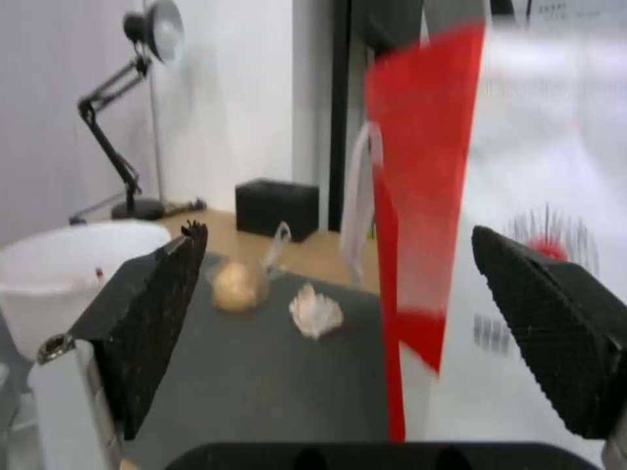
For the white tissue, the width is 0.071 meters.
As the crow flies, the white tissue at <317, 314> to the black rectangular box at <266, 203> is 0.391 meters.
